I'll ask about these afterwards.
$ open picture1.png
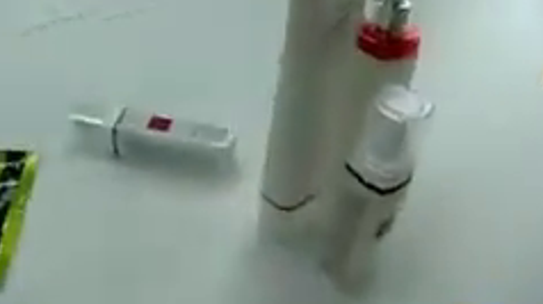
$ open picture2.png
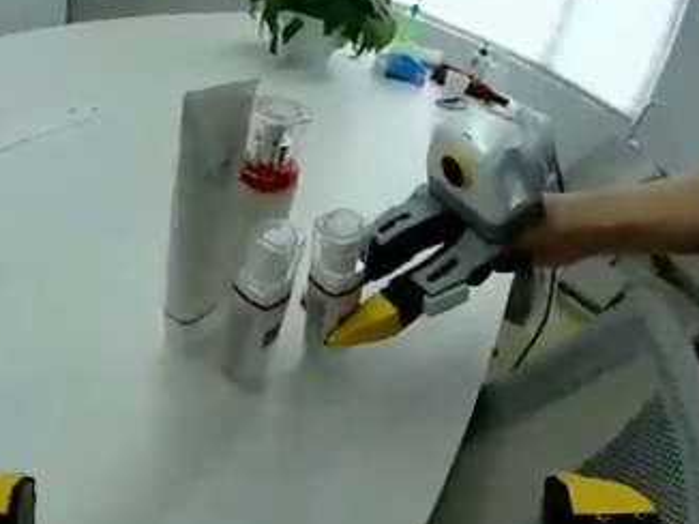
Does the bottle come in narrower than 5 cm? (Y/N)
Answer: Y.
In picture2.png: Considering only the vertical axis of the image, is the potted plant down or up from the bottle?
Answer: Up.
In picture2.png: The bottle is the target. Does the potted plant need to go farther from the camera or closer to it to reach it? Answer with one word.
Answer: Closer.
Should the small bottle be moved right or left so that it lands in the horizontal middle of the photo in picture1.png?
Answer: Left.
